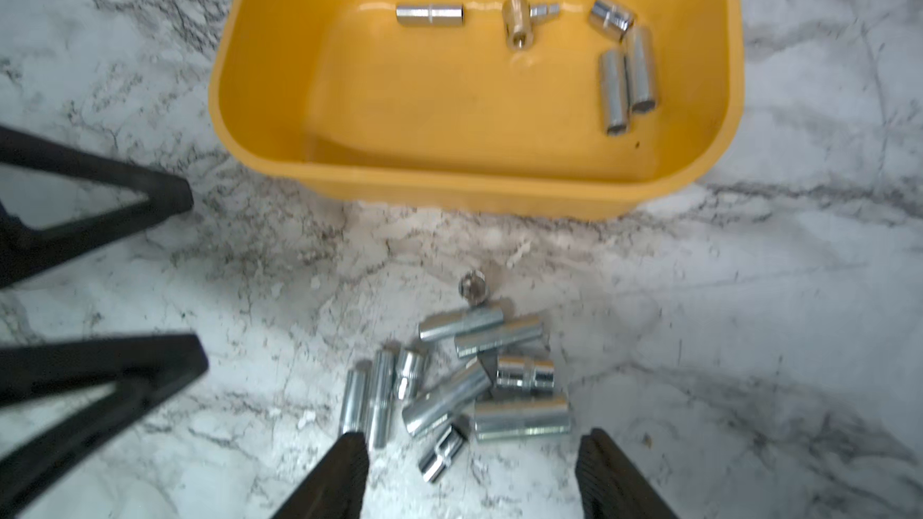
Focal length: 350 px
If you crop this photo a little at a time from the top edge, which of the short socket seen at [514, 8] or the silver socket seen at [525, 328] gets cut off first? the short socket
With pixel rows counted downward from the top edge, which has the smaller row number, the silver socket seen at [525, 328] or the short socket seen at [514, 8]? the short socket
